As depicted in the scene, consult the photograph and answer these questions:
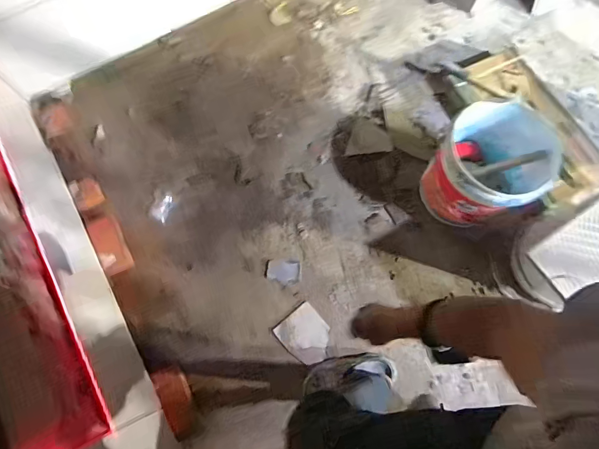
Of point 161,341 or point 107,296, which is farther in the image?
point 161,341

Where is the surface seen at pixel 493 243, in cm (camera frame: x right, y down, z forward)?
(69.4, 6.9, 130.5)

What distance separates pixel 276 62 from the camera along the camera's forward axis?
1.62 metres

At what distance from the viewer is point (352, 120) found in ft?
4.91

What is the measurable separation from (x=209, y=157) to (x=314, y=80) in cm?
55.2

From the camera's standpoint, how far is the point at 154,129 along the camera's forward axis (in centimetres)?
157.0

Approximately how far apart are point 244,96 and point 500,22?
3.895ft

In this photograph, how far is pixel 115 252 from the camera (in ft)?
4.59

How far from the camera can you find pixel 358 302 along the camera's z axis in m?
1.27

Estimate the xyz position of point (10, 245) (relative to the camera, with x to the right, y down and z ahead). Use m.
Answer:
(-0.707, 0.051, 0.943)

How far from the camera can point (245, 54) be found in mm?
1652

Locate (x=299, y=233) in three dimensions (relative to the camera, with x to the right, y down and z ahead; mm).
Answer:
(1, 34, 1364)

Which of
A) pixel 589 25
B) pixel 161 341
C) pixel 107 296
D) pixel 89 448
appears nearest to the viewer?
pixel 89 448

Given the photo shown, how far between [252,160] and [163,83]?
585mm

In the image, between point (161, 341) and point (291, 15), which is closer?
point (161, 341)

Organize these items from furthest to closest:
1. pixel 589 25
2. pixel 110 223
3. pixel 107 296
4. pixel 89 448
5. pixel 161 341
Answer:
pixel 589 25
pixel 110 223
pixel 161 341
pixel 107 296
pixel 89 448

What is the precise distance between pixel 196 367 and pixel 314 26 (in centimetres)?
144.4

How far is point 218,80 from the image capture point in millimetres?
1611

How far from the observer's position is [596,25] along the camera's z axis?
5.096 feet

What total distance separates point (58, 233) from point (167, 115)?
656 millimetres

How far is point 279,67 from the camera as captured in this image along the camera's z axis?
1.61m

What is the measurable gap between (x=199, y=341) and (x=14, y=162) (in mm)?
806

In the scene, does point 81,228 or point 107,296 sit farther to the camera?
point 81,228
